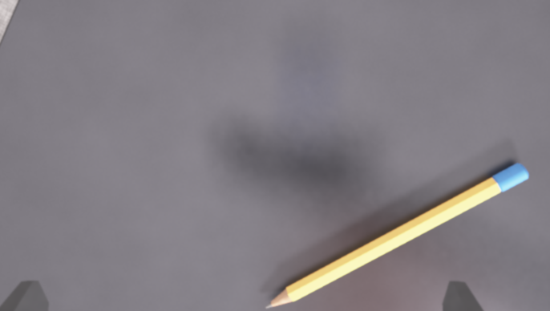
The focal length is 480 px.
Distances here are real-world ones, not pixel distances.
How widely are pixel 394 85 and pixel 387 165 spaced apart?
39mm

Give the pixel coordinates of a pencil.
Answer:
(404, 233)

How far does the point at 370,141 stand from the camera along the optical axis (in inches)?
9.14

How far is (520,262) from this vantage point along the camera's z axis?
0.240 m

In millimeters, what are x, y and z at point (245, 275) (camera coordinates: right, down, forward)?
(-15, 63, 252)

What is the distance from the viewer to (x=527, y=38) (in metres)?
0.217

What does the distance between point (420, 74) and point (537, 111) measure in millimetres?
57

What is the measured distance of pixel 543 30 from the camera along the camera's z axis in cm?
21.6

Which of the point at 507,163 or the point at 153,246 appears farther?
the point at 153,246

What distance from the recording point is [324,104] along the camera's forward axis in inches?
9.04

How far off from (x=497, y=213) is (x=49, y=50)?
0.760 feet

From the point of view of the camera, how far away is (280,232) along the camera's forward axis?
245 mm

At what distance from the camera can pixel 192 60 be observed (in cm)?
22.9

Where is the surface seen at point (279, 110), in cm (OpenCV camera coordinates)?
(0.2, -2.2, 23.2)

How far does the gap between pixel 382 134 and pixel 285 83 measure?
0.053m

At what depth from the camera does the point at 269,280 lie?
0.252 meters
